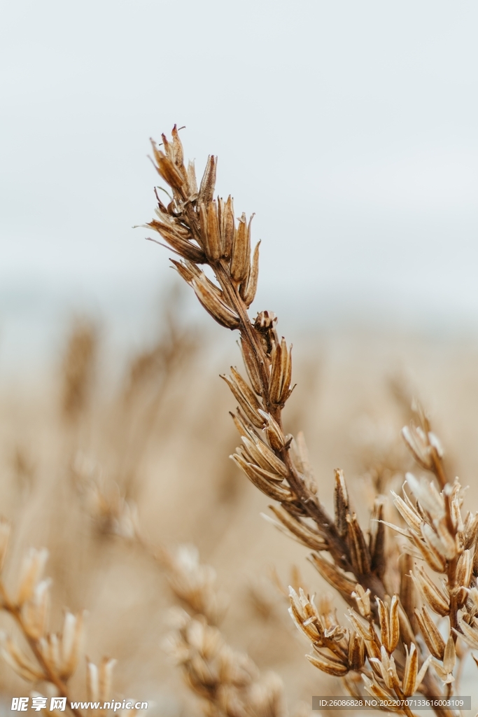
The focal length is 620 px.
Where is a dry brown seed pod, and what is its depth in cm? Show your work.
Position in the image: (377, 538)
Edges: (377, 496), (381, 578)
Size in pixels = √((381 - 377)² + (578 - 496)²) = 82 px
Physical size ≈ 2.3 cm
Depth = focal length × physical size / size in pixels = 620 × 2.3 / 82 = 17.4 cm
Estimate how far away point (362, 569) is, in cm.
16.7
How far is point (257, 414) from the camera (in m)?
0.157
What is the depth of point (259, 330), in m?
0.157
